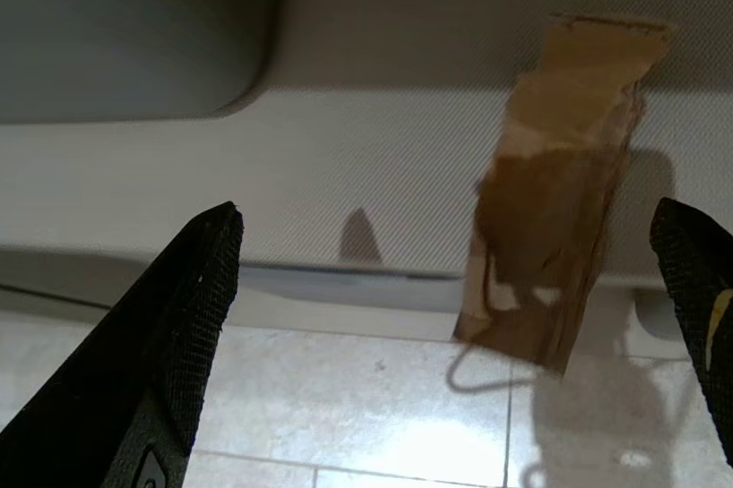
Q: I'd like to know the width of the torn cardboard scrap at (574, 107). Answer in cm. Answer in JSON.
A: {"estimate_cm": 4.1}
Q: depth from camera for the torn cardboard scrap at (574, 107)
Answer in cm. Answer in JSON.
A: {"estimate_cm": 18.2}
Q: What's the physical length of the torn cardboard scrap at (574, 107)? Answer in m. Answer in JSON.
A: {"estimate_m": 0.102}
